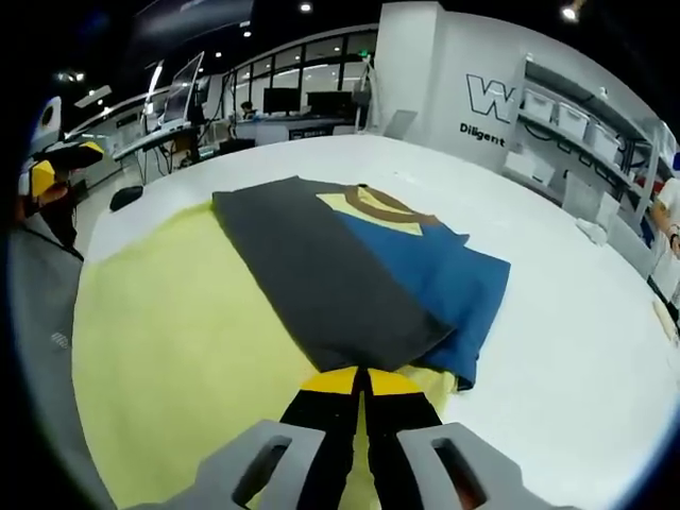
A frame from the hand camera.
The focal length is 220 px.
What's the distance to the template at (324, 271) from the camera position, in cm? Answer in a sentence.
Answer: From where the picture was taken, the template at (324, 271) is about 18.0 cm away.
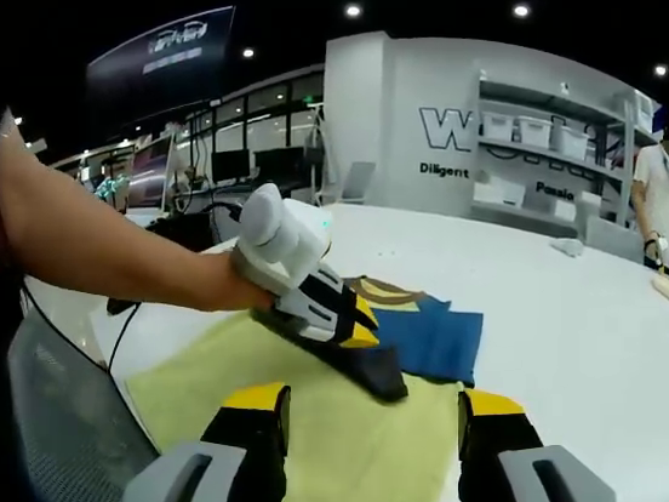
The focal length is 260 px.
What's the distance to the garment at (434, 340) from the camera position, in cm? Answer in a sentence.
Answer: From where the picture was taken, the garment at (434, 340) is about 30.6 cm away.
